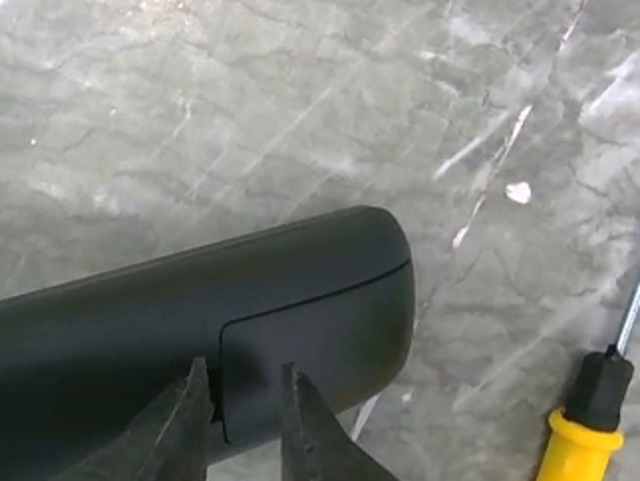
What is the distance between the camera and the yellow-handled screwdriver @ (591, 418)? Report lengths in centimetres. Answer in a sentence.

The depth of the yellow-handled screwdriver @ (591, 418) is 20.5cm.

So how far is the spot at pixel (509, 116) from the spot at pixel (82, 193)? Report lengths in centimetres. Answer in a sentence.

The spot at pixel (82, 193) lies at a distance from the spot at pixel (509, 116) of about 10.9cm.

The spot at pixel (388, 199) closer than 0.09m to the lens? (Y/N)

N

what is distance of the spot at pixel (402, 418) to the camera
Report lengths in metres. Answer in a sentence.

The distance from the camera to the spot at pixel (402, 418) is 0.213m.

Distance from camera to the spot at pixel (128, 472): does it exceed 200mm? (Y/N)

N

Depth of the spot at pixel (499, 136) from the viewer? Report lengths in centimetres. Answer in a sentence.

Relative to the camera, the spot at pixel (499, 136) sits at a depth of 20.5cm.

